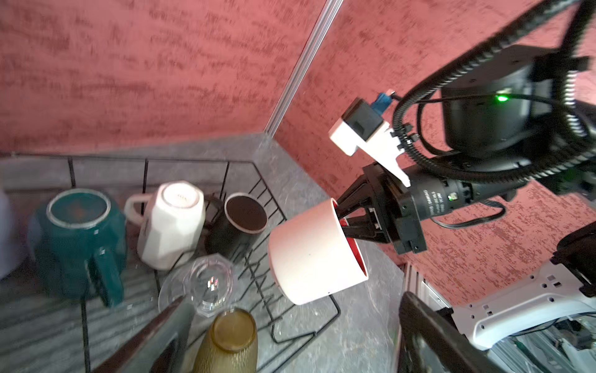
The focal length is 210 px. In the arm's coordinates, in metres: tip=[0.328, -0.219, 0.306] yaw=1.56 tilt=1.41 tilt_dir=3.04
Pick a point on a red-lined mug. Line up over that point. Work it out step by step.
Red-lined mug: pixel (309, 255)
Spot straight below the gripper: below the picture
Error right in the picture ≈ 0.044 m
Error up in the picture ≈ 0.071 m
Picture right, in the arm's axes = (cos(yaw), sin(yaw)) = (cos(1.56), sin(1.56)) = (0.011, 1.000)
Picture up, in the arm's axes = (-sin(yaw), cos(yaw)) = (-1.000, 0.011)
Move = error right · picture right + error up · picture up = 0.044 · (0.011, 1.000) + 0.071 · (-1.000, 0.011) = (-0.071, 0.045) m
Target = tip + move = (0.328, -0.219) + (-0.071, 0.045) = (0.257, -0.174) m
Length of the move = √((-0.071)² + 0.045²) = 0.084 m
Lined up before moving (within 0.02 m)? 0.084 ≥ 0.02, so no
